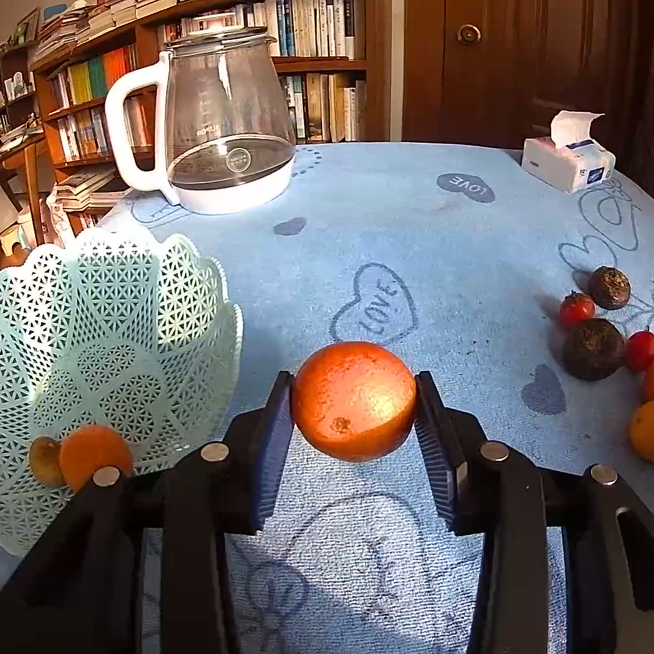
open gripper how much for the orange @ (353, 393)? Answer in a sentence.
It measures about 3.6 cm.
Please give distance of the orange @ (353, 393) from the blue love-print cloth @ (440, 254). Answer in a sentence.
It's about 22.1 cm.
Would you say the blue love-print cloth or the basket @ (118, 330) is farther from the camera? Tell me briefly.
The blue love-print cloth, I'd say.
